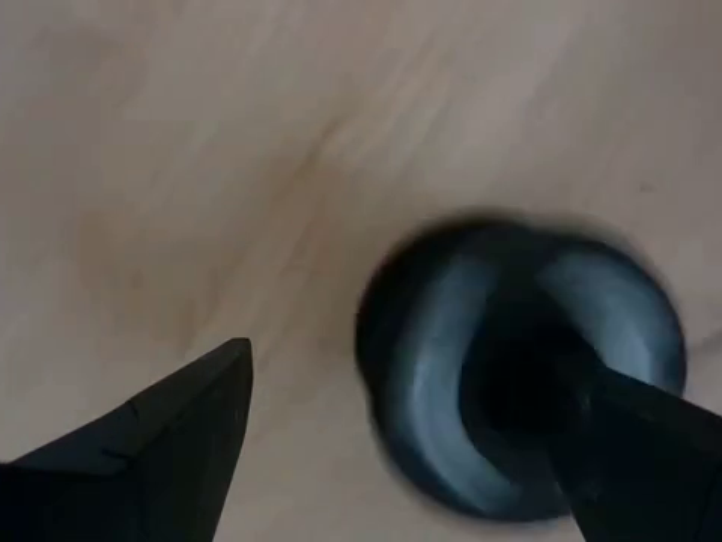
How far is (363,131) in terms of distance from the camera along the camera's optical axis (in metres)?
0.12

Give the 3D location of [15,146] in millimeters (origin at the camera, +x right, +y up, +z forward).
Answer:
(-82, 30, 112)

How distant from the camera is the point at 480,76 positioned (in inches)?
4.72

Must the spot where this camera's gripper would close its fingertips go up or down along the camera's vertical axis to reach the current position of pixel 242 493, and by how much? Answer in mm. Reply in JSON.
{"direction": "down", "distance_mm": 42}

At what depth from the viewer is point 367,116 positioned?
0.12 m

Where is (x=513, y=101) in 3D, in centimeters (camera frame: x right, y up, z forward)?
(3.8, 4.2, 12.2)

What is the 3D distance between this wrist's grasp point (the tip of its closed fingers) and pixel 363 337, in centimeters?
1.9

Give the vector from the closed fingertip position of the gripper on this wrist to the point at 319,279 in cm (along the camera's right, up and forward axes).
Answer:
(-1.7, 1.8, 1.5)

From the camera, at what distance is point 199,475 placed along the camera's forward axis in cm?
7.6

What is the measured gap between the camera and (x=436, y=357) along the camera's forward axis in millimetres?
90

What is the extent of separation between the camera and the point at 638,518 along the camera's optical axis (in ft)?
0.23

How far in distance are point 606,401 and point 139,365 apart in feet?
0.35

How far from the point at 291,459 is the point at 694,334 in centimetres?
11.7

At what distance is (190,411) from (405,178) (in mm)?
77

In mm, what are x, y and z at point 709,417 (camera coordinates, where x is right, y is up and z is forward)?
(50, -21, 70)

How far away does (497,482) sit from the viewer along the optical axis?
92mm

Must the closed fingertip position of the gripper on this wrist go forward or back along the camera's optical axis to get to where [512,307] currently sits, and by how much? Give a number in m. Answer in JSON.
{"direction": "back", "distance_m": 0.021}

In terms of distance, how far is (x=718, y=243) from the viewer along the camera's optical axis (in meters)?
0.13

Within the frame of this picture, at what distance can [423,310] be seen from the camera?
0.303 feet

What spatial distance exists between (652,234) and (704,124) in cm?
3.0

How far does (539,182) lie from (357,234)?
48 mm

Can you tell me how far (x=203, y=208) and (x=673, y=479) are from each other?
10.6 cm
